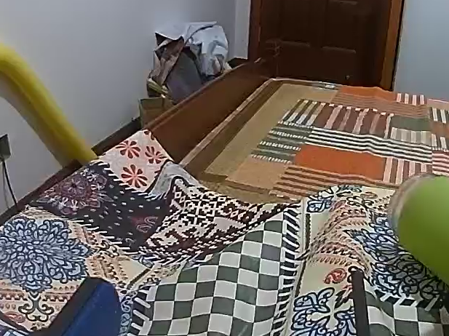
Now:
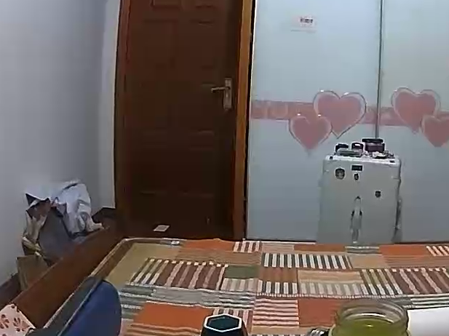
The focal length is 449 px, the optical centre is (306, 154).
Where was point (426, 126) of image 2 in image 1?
out of view
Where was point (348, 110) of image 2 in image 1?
out of view
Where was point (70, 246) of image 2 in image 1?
[201, 89]
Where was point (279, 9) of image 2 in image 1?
out of view
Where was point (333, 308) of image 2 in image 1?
out of view
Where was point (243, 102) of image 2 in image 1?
out of view
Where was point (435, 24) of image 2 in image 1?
out of view
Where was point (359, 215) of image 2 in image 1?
out of view
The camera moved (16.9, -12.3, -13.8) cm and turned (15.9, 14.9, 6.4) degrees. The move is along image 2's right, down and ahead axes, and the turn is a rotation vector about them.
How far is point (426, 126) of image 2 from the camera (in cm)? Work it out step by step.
Same point in image 1: out of view, so can't triangulate
Estimated depth ≈ 242.0 cm
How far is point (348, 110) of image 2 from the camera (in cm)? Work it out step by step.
Same point in image 1: out of view, so can't triangulate
Estimated depth ≈ 238.8 cm
